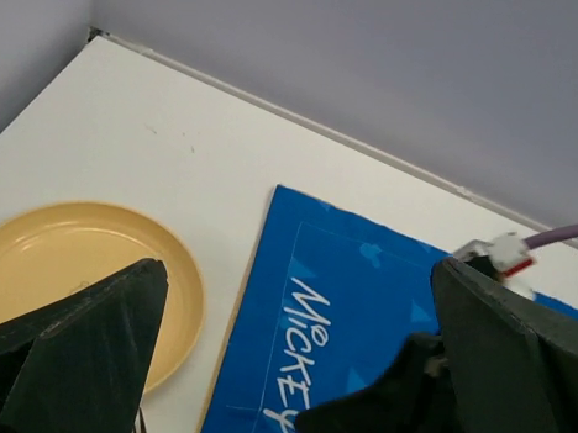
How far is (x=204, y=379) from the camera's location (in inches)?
17.10

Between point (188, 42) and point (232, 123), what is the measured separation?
13.8 cm

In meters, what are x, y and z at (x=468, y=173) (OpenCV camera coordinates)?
(0.289, -0.069, 0.758)

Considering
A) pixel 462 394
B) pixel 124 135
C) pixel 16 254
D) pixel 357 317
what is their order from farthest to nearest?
pixel 124 135 > pixel 357 317 > pixel 16 254 > pixel 462 394

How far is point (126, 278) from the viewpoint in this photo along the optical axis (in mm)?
126

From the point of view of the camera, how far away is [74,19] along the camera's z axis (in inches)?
25.17

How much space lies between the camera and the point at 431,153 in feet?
2.44

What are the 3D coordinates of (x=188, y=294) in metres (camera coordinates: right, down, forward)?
(-0.096, 0.074, 0.468)

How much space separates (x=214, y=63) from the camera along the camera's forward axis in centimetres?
70.1

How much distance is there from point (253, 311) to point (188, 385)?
0.10 m

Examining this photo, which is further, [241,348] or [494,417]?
[241,348]

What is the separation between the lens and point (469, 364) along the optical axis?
11.6cm

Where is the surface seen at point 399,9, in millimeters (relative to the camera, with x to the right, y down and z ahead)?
(139, -261, 597)

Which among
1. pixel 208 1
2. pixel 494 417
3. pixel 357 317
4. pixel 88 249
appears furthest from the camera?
pixel 208 1

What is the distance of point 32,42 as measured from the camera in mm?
563

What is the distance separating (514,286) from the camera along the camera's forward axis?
0.827ft

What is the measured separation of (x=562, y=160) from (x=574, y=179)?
46 millimetres

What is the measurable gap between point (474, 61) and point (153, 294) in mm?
606

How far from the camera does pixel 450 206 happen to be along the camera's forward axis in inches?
28.63

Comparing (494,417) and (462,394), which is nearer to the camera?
(494,417)

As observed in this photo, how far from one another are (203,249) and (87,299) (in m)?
0.41

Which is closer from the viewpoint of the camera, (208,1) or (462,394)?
(462,394)

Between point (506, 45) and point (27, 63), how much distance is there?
58.3cm
